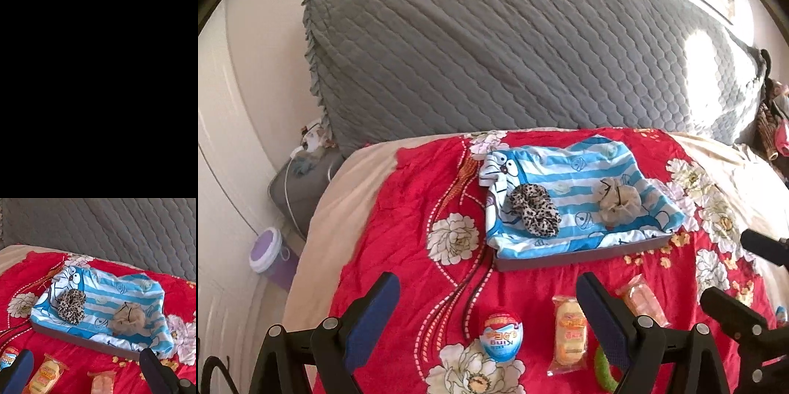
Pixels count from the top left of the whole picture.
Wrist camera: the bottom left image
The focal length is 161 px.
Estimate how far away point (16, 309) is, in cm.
42.3
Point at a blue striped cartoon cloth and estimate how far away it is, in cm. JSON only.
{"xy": [115, 295], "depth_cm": 45.3}
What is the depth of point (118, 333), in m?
0.362
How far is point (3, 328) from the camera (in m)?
0.375
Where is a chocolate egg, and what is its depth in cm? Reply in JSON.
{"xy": [9, 356], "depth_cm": 30.0}
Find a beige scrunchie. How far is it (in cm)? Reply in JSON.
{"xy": [129, 321], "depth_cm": 37.0}
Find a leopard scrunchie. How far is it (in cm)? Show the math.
Pixel: (71, 305)
Endpoints: (58, 305), (84, 307)
Size in the image = √((84 − 58)² + (307 − 305)²) = 26 px
Real size ≈ 6.6 cm
Distance from the camera = focal length × real size ÷ size in the image = 161 × 6.6 ÷ 26 = 40.9 cm
